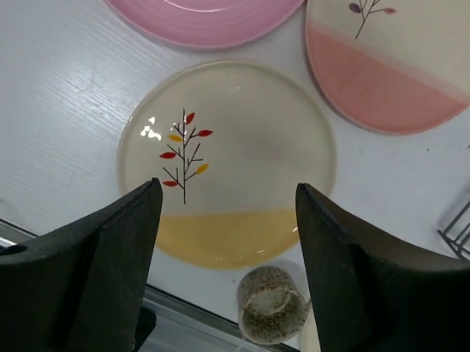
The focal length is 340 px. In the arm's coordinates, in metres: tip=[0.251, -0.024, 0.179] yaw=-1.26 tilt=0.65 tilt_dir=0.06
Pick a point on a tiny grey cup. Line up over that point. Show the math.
Tiny grey cup: at (273, 309)
Spot straight below the gripper: (202, 121)
Error right in the picture ≈ 0.077 m
Error up in the picture ≈ -0.217 m
Picture right, in the arm's axes = (cos(yaw), sin(yaw)) = (cos(-1.26), sin(-1.26)) = (0.306, -0.952)
Picture up, in the arm's axes = (-sin(yaw), cos(yaw)) = (0.952, 0.306)
Move = error right × picture right + error up × picture up = 0.077 × (0.306, -0.952) + (-0.217) × (0.952, 0.306) = (-0.183, -0.140) m
New position = tip + move = (0.251, -0.024) + (-0.183, -0.140) = (0.068, -0.164) m
Distance to move = √((-0.183)² + (-0.140)²) = 0.230 m
Lined up already (within 0.02 m)? 0.230 ≥ 0.02, so no
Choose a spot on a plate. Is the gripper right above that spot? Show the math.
Plate: at (229, 135)
Spot straight below the gripper: (202, 121)
Error right in the picture ≈ 0.026 m
Error up in the picture ≈ -0.014 m
Picture right, in the arm's axes = (cos(yaw), sin(yaw)) = (cos(-1.26), sin(-1.26)) = (0.306, -0.952)
Picture up, in the arm's axes = (-sin(yaw), cos(yaw)) = (0.952, 0.306)
Move = error right × picture right + error up × picture up = 0.026 × (0.306, -0.952) + (-0.014) × (0.952, 0.306) = (-0.005, -0.029) m
New position = tip + move = (0.251, -0.024) + (-0.005, -0.029) = (0.246, -0.053) m
Distance to move = √((-0.005)² + (-0.029)²) = 0.029 m
Lined up (within 0.02 m)? 0.029 ≥ 0.02, so no
